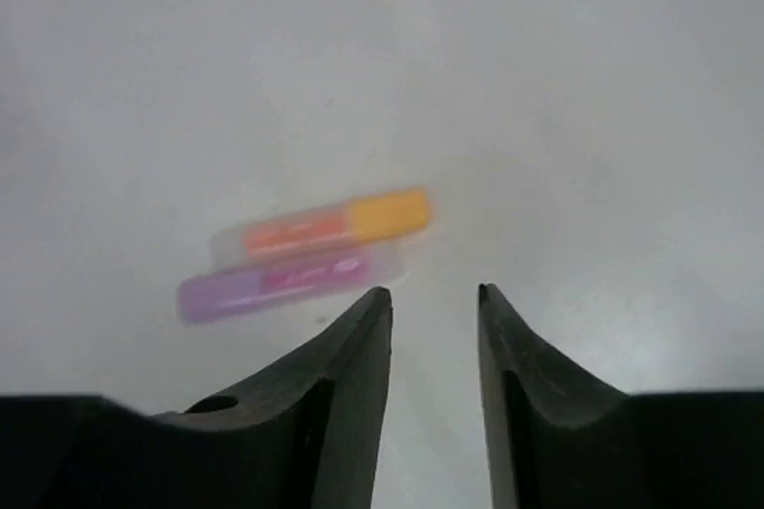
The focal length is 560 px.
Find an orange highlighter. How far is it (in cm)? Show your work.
Position in the image: (399, 213)
Edge pixels: (211, 251), (431, 207)
Apparent size = sqrt((431 - 211)^2 + (251 - 207)^2) = 224 px
Actual size: about 12.5 cm
Depth = focal length * actual size / apparent size = 560 * 12.5 / 224 = 31.2 cm
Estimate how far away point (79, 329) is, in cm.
29.4
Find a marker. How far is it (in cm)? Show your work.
Position in the image: (230, 292)
Edge pixels: (177, 303), (400, 259)
Apparent size = sqrt((400 - 177)^2 + (303 - 259)^2) = 227 px
Actual size: about 12.3 cm
Depth = focal length * actual size / apparent size = 560 * 12.3 / 227 = 30.3 cm
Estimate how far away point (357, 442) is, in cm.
9.4
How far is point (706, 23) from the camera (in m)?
0.371
